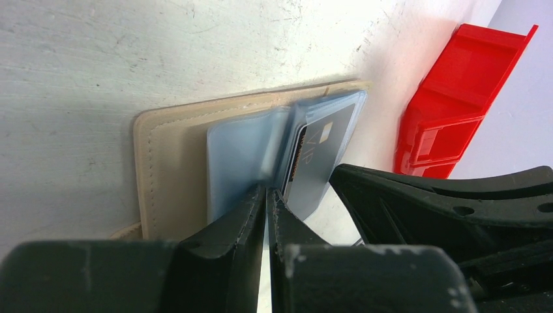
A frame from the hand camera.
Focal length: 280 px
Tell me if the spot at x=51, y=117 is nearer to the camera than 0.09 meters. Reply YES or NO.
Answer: YES.
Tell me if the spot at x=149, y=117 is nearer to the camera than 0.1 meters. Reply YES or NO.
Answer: YES.
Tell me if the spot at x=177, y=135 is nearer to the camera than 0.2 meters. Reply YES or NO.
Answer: YES.
